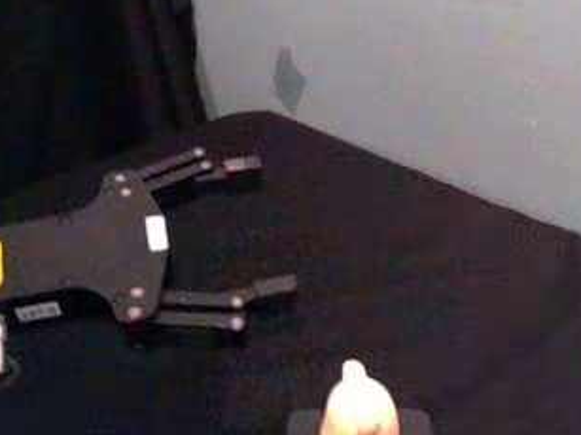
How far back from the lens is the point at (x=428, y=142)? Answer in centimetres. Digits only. 62.8
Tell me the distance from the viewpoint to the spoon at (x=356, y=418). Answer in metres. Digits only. 0.141
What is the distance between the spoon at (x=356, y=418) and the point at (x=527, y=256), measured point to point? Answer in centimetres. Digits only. 38.9
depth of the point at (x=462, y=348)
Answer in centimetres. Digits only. 43.0
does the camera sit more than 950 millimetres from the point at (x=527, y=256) no
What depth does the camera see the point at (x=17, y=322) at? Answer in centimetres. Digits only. 32.7
